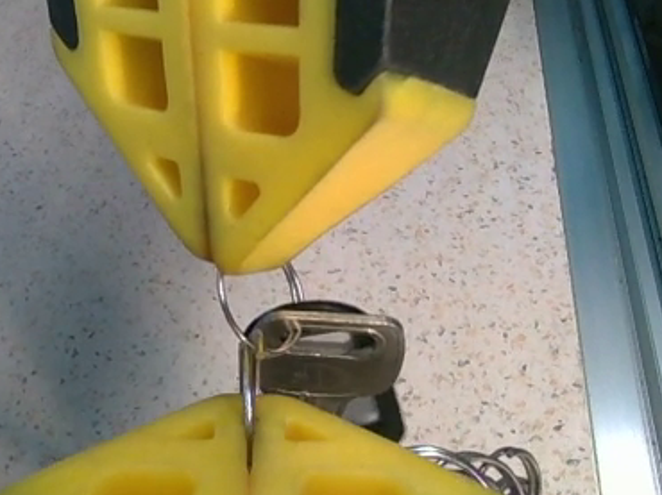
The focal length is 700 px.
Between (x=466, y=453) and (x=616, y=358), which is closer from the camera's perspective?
(x=466, y=453)

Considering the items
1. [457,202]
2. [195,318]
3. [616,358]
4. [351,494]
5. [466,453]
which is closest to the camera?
[351,494]

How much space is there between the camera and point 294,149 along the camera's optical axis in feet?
0.261

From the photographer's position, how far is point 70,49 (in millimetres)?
89

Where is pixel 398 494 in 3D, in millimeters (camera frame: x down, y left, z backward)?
(24, -6, -73)

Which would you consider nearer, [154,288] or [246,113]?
[246,113]

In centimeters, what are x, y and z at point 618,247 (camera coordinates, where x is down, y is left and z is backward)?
(-0.1, -13.4, -34.8)

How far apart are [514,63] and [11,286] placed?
321 millimetres

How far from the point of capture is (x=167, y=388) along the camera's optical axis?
1.035 ft

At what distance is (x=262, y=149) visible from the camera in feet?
0.268

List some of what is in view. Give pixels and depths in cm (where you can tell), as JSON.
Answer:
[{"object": "keys", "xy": [322, 352], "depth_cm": 11.3}, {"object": "keyring", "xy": [222, 299]}]

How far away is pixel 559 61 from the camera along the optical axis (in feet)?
1.424

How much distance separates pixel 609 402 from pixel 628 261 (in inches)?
2.95

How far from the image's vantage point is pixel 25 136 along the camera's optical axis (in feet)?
1.440

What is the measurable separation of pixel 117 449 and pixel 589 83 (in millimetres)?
403

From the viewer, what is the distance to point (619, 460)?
285 millimetres

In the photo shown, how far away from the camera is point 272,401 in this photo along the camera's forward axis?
0.089 m
